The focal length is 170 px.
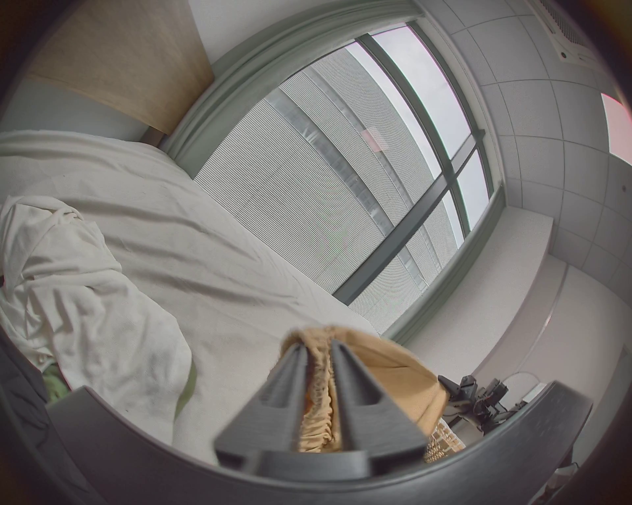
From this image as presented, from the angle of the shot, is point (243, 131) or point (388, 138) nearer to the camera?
point (243, 131)

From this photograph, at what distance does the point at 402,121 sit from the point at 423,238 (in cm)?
103.4

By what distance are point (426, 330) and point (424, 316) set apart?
0.212 metres

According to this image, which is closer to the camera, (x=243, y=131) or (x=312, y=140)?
(x=243, y=131)

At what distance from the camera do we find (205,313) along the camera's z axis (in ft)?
0.798

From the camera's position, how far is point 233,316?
292 mm

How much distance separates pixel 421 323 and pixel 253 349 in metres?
1.912

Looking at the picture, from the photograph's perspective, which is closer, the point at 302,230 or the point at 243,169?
the point at 243,169

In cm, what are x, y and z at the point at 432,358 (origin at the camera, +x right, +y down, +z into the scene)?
(122.5, 110.8, 139.6)

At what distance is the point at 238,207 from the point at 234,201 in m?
0.043

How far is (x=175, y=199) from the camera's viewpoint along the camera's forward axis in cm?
42.8

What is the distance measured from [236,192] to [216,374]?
3.110 feet

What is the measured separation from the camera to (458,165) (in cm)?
125.5

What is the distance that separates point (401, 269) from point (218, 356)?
151.9 cm

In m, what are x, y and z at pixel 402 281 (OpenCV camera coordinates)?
(0.803, 0.263, 1.477)

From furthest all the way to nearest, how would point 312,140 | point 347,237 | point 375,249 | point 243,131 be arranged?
point 375,249, point 347,237, point 312,140, point 243,131

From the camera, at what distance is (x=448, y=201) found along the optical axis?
4.641 ft

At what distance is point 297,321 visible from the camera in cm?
47.5

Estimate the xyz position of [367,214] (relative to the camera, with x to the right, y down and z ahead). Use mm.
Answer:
(386, -289, 1232)

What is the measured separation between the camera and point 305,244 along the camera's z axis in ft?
3.754

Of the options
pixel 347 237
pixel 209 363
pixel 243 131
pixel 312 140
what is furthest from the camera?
pixel 347 237

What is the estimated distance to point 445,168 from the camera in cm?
131.1

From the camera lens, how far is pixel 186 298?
0.232 meters
